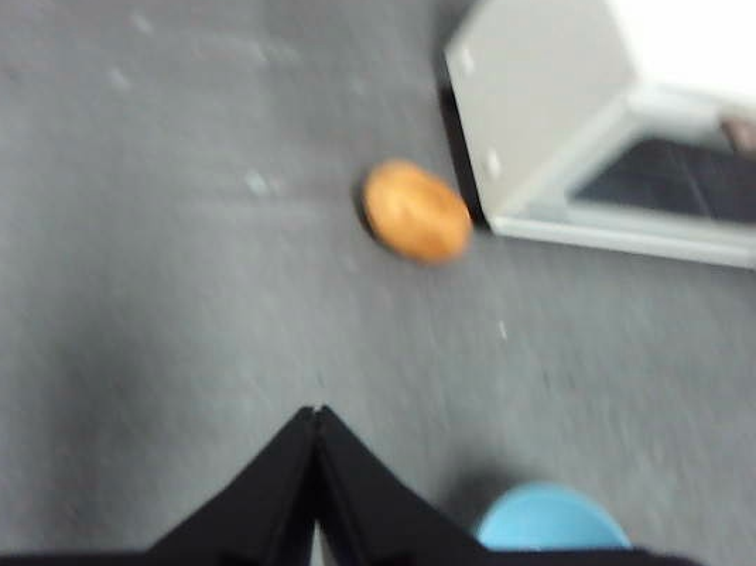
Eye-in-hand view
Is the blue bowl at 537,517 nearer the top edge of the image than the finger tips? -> No.
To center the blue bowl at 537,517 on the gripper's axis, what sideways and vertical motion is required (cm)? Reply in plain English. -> Move the gripper 14.1 centimeters to the right and 20.4 centimeters down.
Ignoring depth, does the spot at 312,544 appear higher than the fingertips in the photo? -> No.
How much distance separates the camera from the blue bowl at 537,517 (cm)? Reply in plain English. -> Its depth is about 41.1 centimeters.
